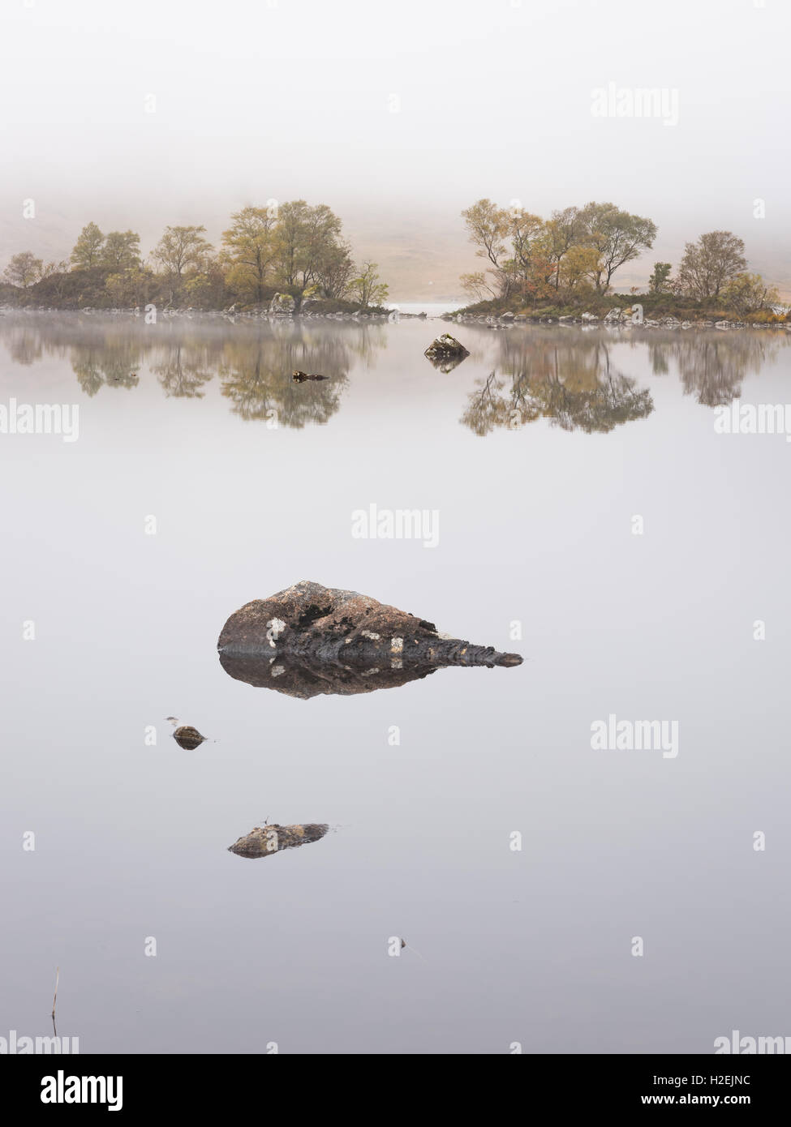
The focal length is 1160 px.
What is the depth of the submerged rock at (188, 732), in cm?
844.5
